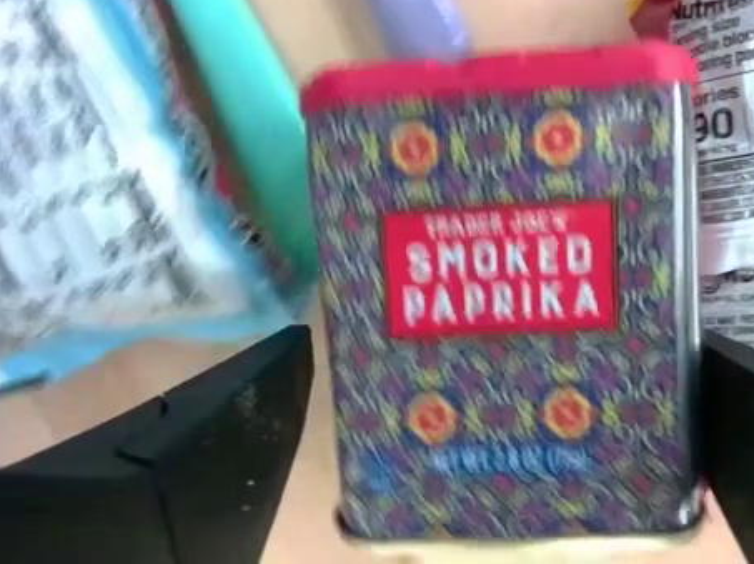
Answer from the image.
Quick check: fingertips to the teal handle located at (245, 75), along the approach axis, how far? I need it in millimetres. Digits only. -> 33
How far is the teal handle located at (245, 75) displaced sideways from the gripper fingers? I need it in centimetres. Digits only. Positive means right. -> -5.6
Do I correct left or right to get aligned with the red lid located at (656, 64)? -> right
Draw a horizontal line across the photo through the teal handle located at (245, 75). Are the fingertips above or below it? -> below
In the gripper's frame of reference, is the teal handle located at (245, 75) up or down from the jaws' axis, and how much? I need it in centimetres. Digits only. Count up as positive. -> 5.2
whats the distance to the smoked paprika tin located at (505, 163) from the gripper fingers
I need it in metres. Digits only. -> 0.044
